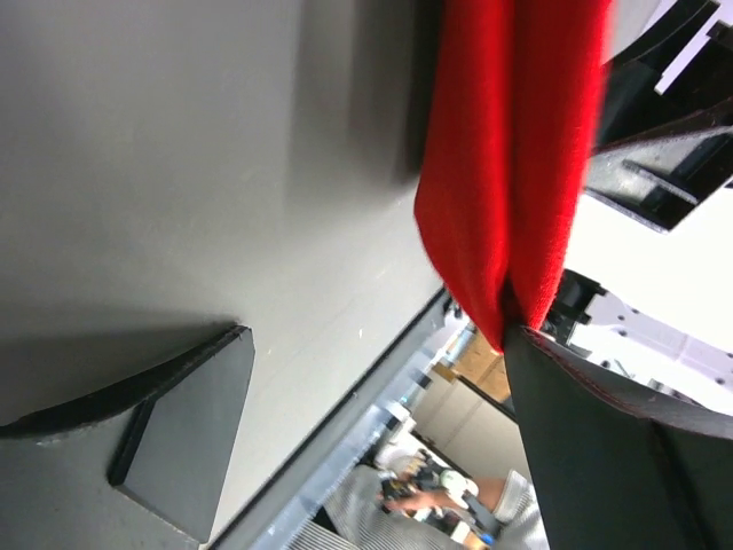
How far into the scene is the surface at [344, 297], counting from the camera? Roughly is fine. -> 23 cm
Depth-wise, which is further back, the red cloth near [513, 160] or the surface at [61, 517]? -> the red cloth near [513, 160]
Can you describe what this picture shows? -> A tilted close-up shows red fabric by a dark gripper finger above a pale grey surface, with a person in striped clothing and workshop-like clutter in the background.
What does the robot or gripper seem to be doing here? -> It seems to be handling a piece of red fabric over a pale surface.
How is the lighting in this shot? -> Uneven, with a shadowed surface and an overexposed bright patch on the right.
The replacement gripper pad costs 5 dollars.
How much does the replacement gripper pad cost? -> 5 dollars
